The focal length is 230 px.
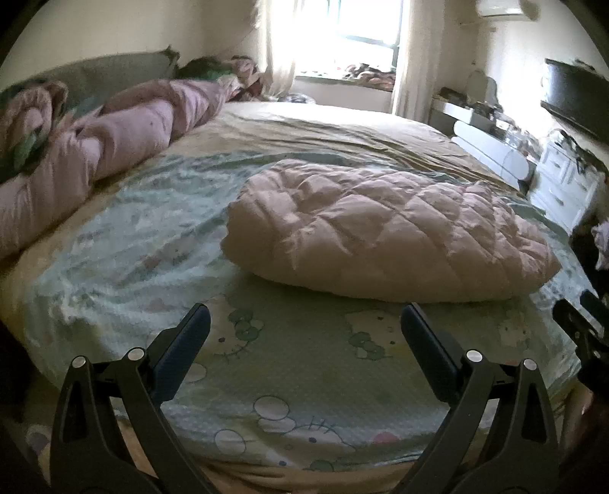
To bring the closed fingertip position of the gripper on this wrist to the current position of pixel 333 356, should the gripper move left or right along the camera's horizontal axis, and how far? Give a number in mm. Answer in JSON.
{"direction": "right", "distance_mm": 32}

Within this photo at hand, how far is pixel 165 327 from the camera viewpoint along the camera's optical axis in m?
0.230

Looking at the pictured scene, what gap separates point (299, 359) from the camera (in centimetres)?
22.7

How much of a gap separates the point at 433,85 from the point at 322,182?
10.003 feet

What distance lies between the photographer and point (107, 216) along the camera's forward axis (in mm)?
415

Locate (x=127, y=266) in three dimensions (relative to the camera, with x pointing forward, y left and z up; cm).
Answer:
(30.4, 29.0, -4.0)

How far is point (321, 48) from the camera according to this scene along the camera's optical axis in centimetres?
248.4

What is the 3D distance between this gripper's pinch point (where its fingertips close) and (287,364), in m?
0.132

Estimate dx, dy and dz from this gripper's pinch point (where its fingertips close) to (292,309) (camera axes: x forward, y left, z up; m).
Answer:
(0.142, 0.013, -0.046)

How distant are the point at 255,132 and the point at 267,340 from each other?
870mm

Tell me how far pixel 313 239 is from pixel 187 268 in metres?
0.197

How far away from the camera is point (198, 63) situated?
1.427 meters

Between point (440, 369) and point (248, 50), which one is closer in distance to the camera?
point (440, 369)

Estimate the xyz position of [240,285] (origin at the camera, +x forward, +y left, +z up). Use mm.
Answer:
(294, 82, -57)

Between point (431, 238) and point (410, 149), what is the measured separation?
2.547 ft

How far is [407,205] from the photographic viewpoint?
11.55 inches

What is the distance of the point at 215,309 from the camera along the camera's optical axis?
0.863ft

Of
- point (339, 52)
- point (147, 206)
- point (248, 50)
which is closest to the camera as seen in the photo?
point (147, 206)

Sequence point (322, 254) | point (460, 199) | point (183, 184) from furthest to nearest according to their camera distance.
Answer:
point (183, 184) → point (460, 199) → point (322, 254)

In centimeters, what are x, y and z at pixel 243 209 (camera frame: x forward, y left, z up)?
(24.3, 6.4, 3.4)

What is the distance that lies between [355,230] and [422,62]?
304.2 cm

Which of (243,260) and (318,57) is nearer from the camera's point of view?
(243,260)

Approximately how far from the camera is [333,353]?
0.764 ft

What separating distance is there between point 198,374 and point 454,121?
10.429 ft

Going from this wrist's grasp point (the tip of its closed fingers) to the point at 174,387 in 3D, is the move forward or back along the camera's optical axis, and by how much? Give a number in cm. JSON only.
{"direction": "back", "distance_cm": 6.3}

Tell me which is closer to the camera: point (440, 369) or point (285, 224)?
point (440, 369)

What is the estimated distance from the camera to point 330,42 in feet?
7.967
